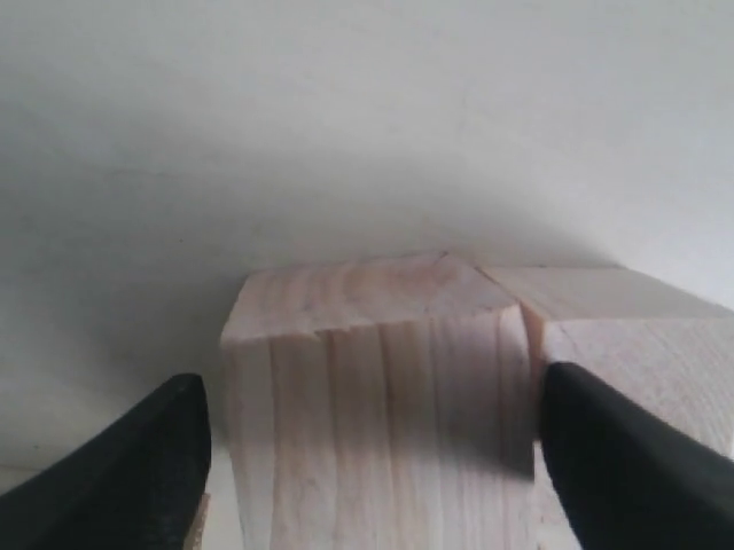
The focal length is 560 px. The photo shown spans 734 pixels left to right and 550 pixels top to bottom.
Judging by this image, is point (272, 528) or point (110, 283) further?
point (110, 283)

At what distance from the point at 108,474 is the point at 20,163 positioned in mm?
95

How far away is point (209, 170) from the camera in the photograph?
154 mm

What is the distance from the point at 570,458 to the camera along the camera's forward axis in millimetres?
108

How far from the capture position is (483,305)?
0.114 meters

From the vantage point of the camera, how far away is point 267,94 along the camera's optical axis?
15.2cm

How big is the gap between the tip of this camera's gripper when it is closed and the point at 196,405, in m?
0.038

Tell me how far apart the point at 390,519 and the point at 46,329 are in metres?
0.108

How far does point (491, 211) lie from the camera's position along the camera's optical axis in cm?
16.4

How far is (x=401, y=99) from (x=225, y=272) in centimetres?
6.9

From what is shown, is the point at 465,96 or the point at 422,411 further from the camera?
the point at 465,96

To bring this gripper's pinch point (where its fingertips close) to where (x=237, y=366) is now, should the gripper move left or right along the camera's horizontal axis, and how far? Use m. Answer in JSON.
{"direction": "left", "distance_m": 0.025}

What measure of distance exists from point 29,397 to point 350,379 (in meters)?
0.108

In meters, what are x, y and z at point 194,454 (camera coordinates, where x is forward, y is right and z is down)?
(0.117, -0.035, 0.042)

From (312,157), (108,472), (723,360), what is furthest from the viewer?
(312,157)

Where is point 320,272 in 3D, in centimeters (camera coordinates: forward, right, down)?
(15.5, -1.2, 0.5)

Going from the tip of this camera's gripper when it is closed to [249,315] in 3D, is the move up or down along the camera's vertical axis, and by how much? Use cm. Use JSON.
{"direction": "up", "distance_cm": 2.0}

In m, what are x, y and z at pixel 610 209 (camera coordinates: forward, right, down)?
(0.168, 0.073, -0.013)

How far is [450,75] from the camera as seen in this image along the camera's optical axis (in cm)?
15.6

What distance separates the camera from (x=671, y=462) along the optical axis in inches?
3.45

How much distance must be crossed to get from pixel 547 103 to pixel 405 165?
44 millimetres

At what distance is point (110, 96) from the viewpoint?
0.148 meters

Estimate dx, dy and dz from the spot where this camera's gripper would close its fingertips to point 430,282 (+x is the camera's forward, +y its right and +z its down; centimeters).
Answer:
(1.6, 1.4, -2.6)

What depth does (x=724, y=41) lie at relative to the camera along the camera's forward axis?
0.534 feet

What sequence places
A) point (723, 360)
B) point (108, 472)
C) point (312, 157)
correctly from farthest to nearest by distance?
point (312, 157)
point (723, 360)
point (108, 472)

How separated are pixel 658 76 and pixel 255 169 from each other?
117mm
